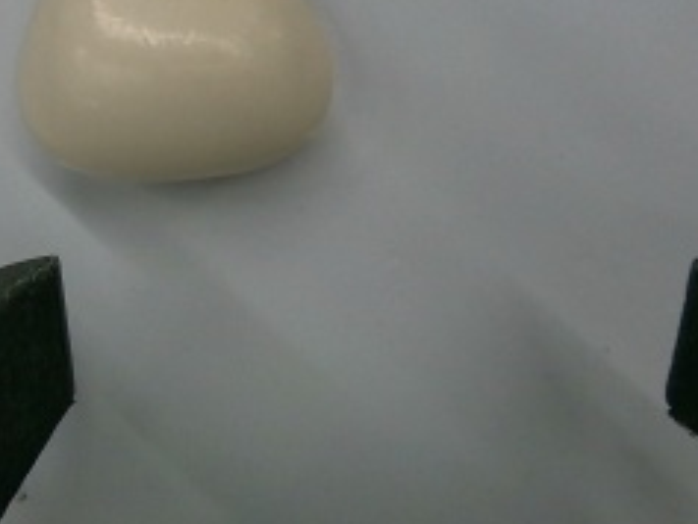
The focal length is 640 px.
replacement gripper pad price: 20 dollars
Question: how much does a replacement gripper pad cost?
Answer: it costs 20 dollars.

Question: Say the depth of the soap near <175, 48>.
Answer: 9.4cm

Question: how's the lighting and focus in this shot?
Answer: dim and a bit soft, with faint shadows

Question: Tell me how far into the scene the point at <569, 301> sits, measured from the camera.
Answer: 12.4cm

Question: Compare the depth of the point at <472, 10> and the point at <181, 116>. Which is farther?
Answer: the point at <472, 10>

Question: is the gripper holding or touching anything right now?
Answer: no, the jaws are open and not holding anything.

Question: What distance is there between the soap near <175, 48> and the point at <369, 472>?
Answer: 7.6cm

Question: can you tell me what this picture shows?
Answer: a smooth, shiny cream-colored object with rounded edges sits on a plain pale surface, partly cut off at the top, with two dark gripper jaws at the sides.

